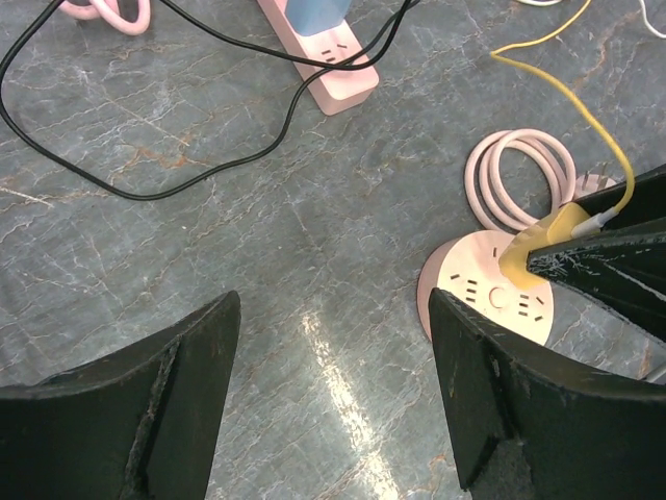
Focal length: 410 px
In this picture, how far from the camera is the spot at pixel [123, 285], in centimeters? It's roughly 24.5 cm from the lens.
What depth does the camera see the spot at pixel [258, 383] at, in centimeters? The camera is 25.8 cm from the spot at pixel [258, 383].
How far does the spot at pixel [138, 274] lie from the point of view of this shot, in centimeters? Approximately 24.9 cm.
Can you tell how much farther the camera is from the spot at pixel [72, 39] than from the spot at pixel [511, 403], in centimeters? Looks like 18.5 cm.
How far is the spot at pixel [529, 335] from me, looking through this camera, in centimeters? About 29.2 cm from the camera.
